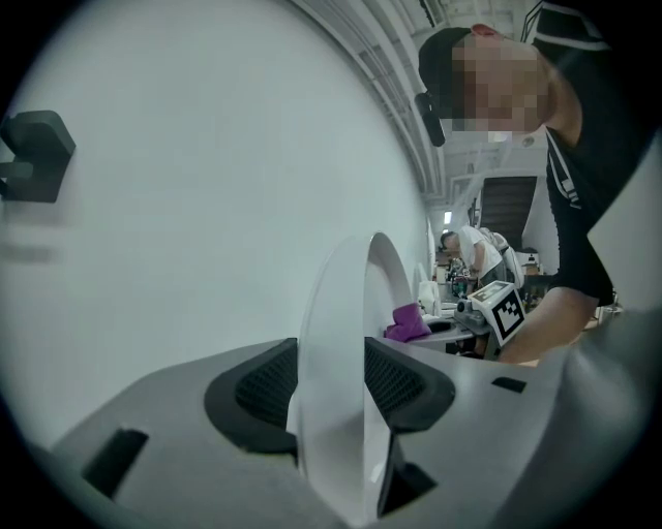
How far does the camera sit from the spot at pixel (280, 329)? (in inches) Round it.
14 in

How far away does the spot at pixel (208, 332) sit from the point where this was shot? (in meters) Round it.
0.22 m

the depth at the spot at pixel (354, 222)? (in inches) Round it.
25 in

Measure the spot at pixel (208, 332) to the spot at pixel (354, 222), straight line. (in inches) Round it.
23 in

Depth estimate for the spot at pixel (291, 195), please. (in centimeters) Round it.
38 cm

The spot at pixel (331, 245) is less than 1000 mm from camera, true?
yes

